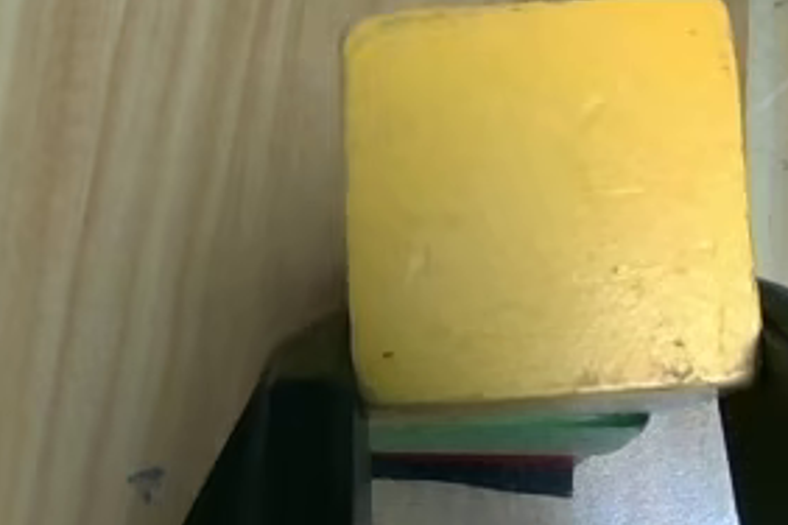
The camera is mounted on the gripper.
Estimate the yellow block's real width, not how big it looks in the image. In centimetres, please. -> 3.9 centimetres
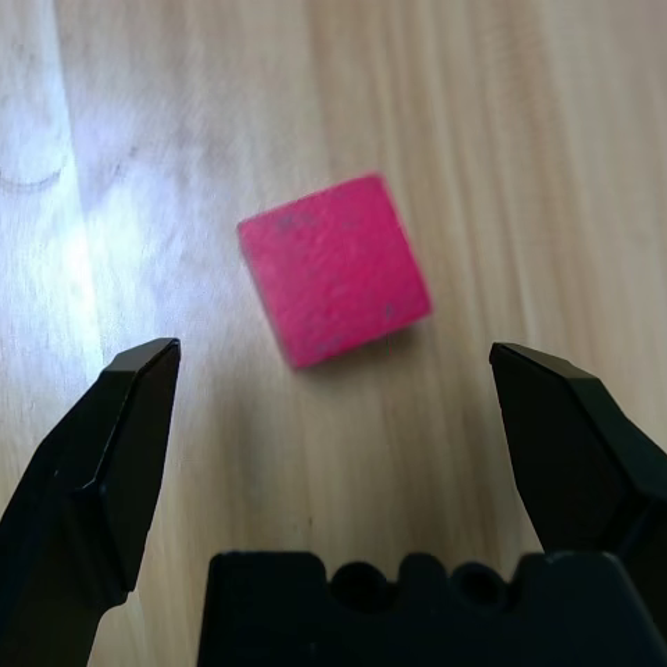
Estimate the red block's real width, not how big it looks in the image. In centimetres, please. -> 4.2 centimetres
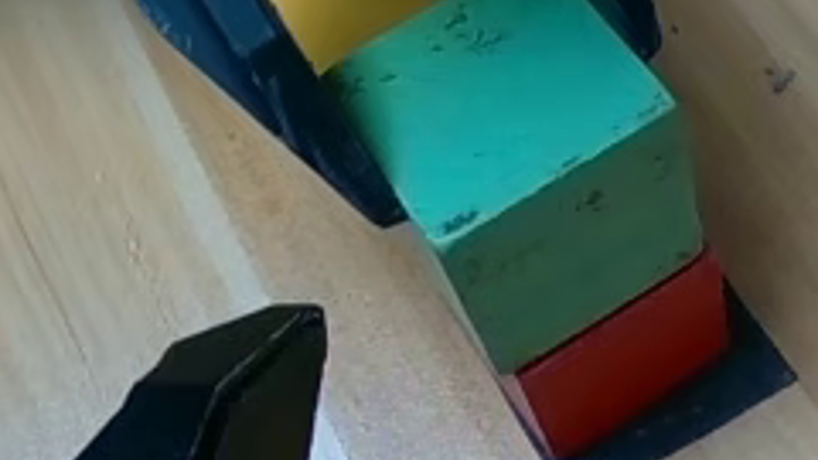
Estimate the green block located at <529, 148>'s real width, not how big it looks in the image. In centimetres, please. -> 4.0 centimetres
